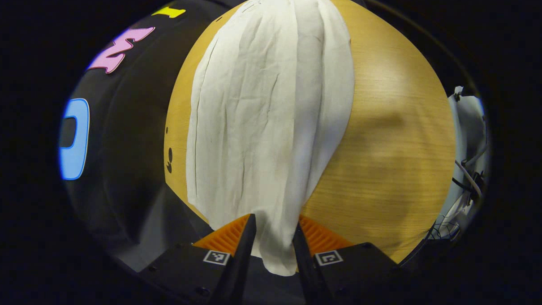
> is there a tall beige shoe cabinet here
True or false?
False
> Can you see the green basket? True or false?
False
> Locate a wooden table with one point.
(391, 147)
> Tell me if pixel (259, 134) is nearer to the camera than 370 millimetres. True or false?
True
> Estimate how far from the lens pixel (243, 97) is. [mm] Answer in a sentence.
It's 165 millimetres away.
